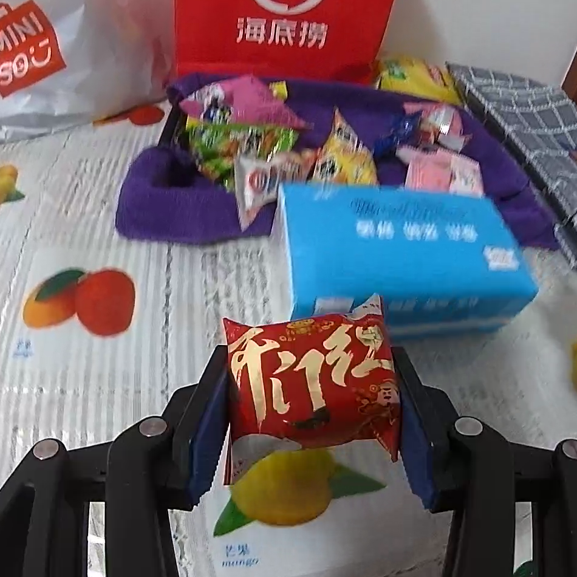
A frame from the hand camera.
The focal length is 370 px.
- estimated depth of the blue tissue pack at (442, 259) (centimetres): 19.7
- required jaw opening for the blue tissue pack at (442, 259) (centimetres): 9.0
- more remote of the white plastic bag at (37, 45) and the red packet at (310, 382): white plastic bag
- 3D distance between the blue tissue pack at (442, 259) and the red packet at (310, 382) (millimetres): 128
